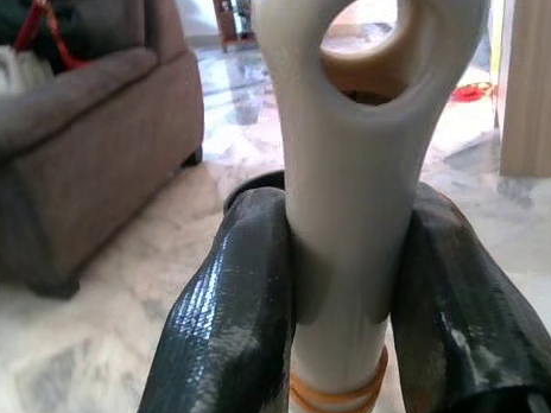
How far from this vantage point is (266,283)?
0.221 feet

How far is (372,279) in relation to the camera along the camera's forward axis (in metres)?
0.081

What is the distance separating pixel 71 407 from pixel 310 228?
120.4 centimetres

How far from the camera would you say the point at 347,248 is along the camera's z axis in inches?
2.97

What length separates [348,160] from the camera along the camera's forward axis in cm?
6.5

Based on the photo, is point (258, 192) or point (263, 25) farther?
point (258, 192)

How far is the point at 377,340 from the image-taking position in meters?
0.097

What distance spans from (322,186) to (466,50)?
0.088 ft

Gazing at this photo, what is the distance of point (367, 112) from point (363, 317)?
42 millimetres

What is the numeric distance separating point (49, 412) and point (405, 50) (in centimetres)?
125.1

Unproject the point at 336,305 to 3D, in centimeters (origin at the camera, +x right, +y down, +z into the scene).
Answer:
(1.1, 1.7, 8.5)

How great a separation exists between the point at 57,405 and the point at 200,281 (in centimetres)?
122.5

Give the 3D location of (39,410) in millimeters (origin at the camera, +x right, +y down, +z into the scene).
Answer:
(-512, 443, 1118)

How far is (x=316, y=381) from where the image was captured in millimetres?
103

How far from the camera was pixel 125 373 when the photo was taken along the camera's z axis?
115.6 cm

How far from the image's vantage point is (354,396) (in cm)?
10.6

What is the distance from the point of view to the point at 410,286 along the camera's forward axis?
2.90 inches

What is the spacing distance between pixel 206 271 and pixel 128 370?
1.194 meters

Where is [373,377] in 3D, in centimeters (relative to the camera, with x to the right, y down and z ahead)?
(2.1, 3.7, 10.5)
